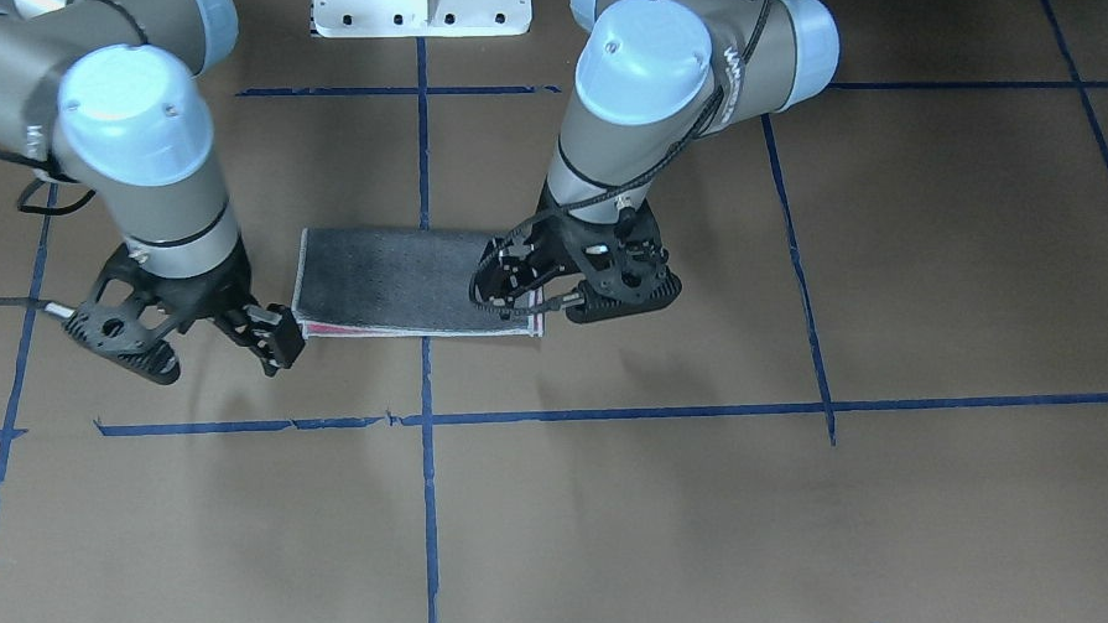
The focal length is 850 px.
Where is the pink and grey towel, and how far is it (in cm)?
(350, 281), 88.3 cm
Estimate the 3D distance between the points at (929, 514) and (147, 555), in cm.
72.9
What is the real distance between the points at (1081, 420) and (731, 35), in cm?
60.8
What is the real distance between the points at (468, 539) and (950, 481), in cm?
47.2
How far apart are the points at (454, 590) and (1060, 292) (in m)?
0.72
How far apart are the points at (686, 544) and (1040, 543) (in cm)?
34.0
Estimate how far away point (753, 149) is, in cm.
98.0
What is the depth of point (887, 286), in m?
0.92
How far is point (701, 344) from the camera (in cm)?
87.9
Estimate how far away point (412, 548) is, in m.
0.78
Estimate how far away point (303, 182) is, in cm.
94.1
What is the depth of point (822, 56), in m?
0.58
